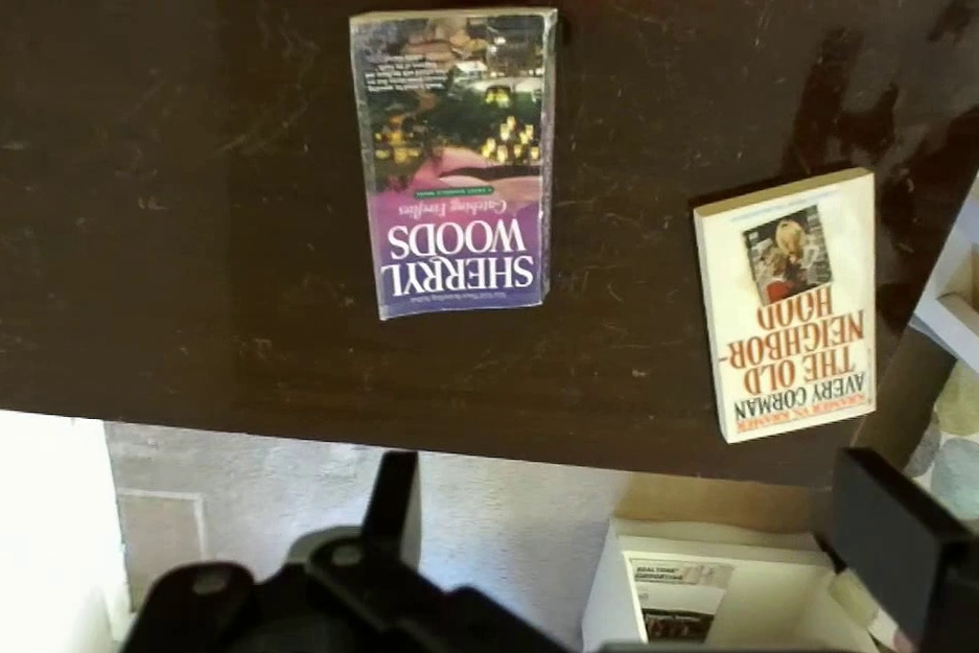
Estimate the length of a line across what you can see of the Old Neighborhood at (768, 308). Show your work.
Actual span ~ 11.1 cm
Edge pixels: (706, 316), (876, 296)
Span in the image = sqrt((876 - 706)**2 + (316 - 296)**2) = 171 px
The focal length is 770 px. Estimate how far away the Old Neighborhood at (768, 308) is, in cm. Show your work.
Depth = focal length * actual span / span in the image = 770 * 11.1 / 171 = 50.0 cm
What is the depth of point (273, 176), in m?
0.478
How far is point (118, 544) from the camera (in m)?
1.735
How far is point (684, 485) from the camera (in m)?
1.611
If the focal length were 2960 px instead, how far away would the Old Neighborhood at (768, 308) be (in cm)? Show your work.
Depth = focal length * actual span / span in the image = 2960 * 11.1 / 171 = 192.1 cm
